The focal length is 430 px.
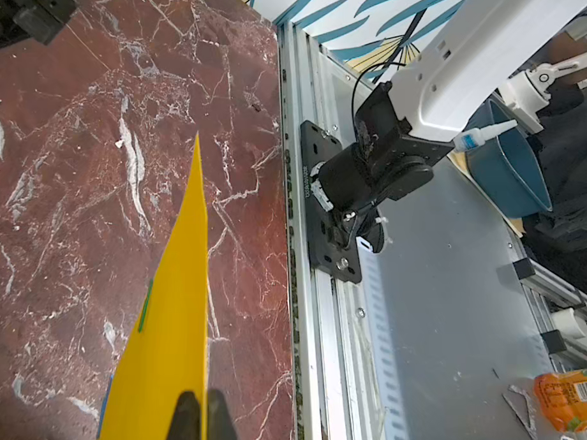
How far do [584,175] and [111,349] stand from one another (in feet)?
7.458

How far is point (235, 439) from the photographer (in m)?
0.083

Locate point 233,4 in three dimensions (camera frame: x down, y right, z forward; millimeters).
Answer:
(-295, -88, 593)

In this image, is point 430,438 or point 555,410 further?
point 555,410

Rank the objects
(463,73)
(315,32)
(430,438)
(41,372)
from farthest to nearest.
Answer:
(315,32) > (430,438) > (463,73) > (41,372)

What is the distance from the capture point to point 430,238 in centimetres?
68.7

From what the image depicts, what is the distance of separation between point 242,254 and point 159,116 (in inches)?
5.86

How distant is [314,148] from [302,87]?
4.58 inches

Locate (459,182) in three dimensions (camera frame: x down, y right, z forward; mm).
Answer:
(-73, 291, 875)

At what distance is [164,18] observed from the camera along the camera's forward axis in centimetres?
46.3

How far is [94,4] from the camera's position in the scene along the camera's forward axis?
0.391 m

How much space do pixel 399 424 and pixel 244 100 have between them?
354mm

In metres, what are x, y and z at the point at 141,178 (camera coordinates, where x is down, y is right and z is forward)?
(-0.033, -0.131, 0.352)

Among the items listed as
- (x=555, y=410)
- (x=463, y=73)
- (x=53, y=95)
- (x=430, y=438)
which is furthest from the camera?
(x=555, y=410)

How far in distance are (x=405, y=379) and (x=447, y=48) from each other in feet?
1.019

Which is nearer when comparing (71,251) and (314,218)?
(71,251)

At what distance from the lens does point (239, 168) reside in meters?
0.455

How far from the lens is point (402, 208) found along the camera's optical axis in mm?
670

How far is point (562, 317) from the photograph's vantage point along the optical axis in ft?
2.899

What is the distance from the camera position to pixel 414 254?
0.630 meters

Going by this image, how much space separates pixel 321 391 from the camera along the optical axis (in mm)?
410

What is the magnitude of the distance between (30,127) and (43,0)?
0.505ft

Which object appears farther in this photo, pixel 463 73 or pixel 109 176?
pixel 463 73
